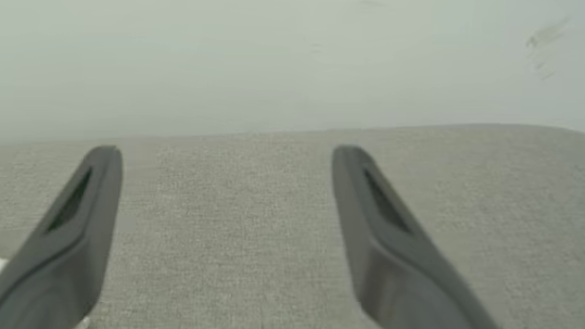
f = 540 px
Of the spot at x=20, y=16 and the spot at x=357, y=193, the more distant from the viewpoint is the spot at x=20, y=16.
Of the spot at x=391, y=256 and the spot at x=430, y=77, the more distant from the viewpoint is the spot at x=430, y=77.
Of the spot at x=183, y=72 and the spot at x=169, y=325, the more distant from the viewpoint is the spot at x=183, y=72.
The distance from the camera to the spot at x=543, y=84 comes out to 68.1 cm.
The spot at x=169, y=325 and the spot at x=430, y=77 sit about 48.2 cm from each other.
